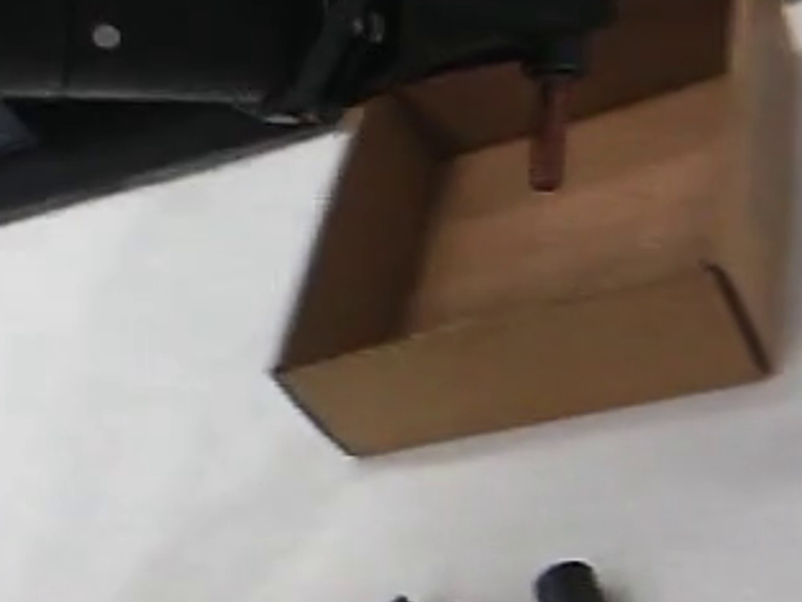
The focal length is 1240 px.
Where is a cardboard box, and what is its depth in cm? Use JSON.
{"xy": [623, 293], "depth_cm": 33.8}
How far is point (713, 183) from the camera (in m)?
0.418
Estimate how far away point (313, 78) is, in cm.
30.5
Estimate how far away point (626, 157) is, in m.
0.447
